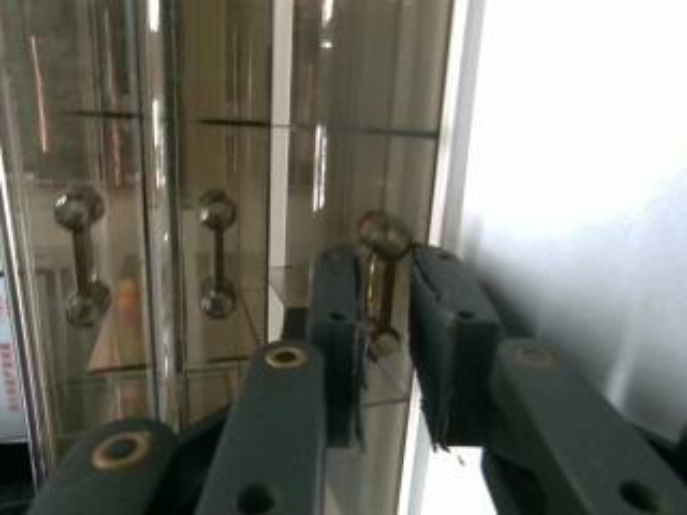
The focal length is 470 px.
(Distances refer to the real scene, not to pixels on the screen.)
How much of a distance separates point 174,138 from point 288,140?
0.025 meters

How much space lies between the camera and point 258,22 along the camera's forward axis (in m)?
0.101

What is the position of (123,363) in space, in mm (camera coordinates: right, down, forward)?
(-54, 26, 113)

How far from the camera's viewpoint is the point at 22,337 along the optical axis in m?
0.103

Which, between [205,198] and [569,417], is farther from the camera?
[205,198]

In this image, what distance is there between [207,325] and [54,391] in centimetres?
3.8

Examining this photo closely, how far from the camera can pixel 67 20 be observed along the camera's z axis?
0.091 metres

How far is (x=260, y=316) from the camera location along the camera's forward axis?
124 mm

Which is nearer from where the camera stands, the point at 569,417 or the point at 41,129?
the point at 569,417

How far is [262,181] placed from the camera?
11.0 cm

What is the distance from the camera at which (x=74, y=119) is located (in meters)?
0.094

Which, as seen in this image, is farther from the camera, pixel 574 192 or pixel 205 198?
pixel 205 198

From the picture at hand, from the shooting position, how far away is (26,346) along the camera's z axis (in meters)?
0.103

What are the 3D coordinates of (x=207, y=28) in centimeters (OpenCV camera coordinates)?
(-2.9, -4.8, 9.8)

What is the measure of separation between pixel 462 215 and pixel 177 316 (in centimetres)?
7.2

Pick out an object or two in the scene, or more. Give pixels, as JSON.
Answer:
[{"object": "small brass handle", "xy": [378, 282]}]

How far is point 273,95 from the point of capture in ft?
0.341
